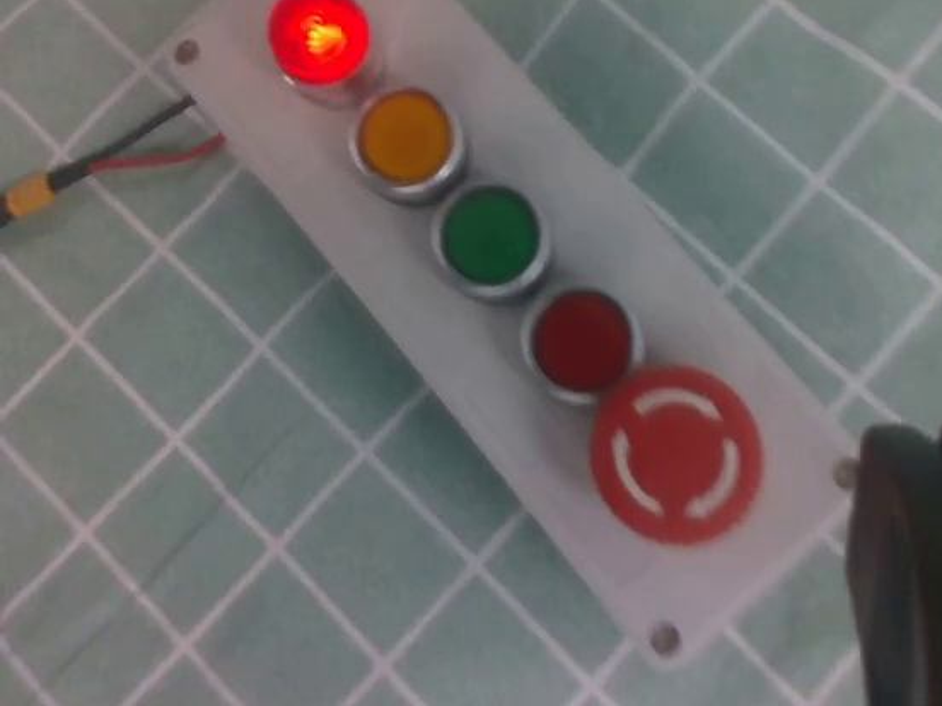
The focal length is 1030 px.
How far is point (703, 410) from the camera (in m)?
0.237
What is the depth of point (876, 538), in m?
0.108
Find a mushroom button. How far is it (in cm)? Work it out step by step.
Pixel: (676, 454)
Edges: (676, 365), (676, 544)
Size in the image = 544 - 365 = 179 px
True size ~ 4.1 cm
Depth = focal length * true size / size in the image = 1030 * 4.1 / 179 = 23.6 cm
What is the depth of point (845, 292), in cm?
32.1
